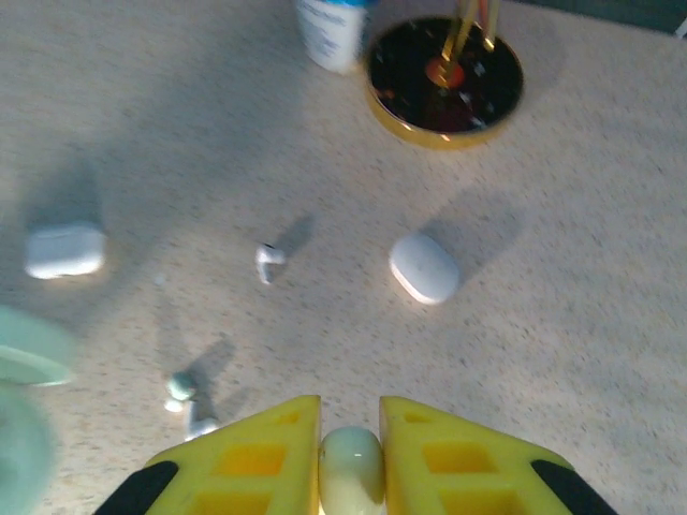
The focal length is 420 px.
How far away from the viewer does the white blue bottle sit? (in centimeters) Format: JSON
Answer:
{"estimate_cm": 37.5}
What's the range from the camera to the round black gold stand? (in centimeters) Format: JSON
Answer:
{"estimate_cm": 39.5}
